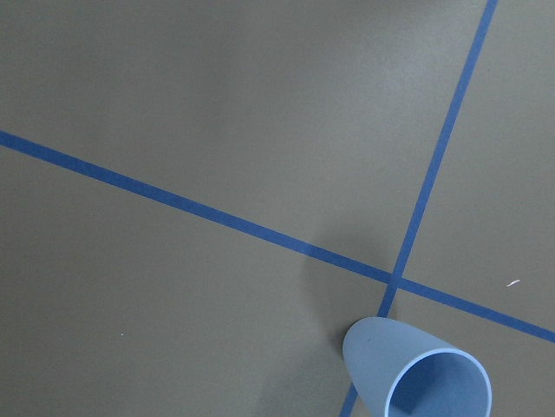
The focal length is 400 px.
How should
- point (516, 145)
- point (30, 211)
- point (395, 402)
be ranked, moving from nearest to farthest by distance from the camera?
point (30, 211)
point (395, 402)
point (516, 145)

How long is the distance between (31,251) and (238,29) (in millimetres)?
235

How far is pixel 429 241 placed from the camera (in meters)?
0.371

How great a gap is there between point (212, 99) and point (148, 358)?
0.215 metres

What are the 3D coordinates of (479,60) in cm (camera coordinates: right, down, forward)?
(18.6, -13.8, 37.0)

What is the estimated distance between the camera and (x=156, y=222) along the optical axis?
321mm

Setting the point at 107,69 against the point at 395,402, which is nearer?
the point at 107,69

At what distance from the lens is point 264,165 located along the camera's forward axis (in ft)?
1.101

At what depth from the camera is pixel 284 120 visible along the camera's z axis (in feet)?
1.106

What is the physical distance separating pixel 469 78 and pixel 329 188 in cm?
16.7

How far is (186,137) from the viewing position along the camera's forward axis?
0.322m

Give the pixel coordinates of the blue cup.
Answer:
(415, 373)

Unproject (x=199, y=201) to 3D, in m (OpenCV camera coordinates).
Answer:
(-0.063, -0.008, 0.327)

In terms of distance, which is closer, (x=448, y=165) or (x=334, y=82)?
(x=334, y=82)

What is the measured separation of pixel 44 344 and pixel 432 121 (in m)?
0.372

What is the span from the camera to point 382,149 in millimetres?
356

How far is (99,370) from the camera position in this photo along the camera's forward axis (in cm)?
31.8

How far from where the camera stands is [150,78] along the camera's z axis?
0.314 m
